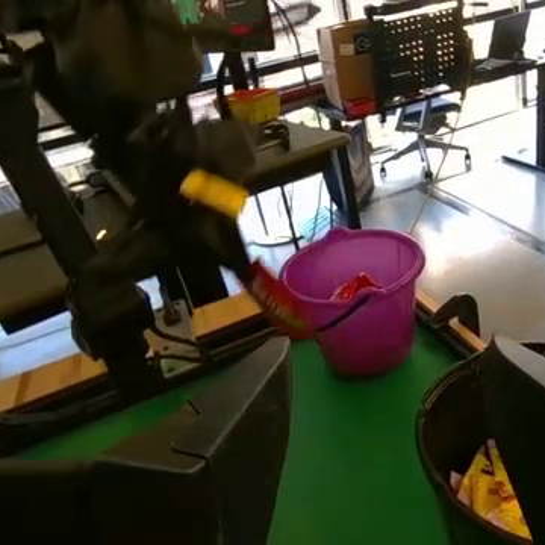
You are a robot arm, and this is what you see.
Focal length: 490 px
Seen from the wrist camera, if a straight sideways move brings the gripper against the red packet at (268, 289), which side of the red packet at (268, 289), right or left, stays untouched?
Left.
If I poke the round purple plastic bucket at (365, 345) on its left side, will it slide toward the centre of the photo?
No.
